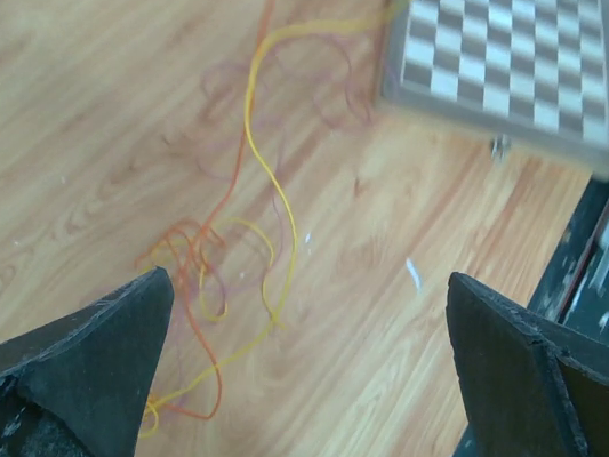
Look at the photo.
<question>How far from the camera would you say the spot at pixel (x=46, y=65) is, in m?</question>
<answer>roughly 0.461 m</answer>
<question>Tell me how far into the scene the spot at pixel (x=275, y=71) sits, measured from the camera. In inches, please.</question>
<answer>roughly 20.2 in</answer>
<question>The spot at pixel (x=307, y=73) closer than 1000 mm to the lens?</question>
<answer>yes</answer>
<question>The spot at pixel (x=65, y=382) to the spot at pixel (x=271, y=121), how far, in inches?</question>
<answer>roughly 16.7 in</answer>
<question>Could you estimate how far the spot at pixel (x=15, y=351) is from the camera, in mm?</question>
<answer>roughly 87 mm</answer>
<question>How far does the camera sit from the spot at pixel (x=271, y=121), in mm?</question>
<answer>roughly 491 mm</answer>
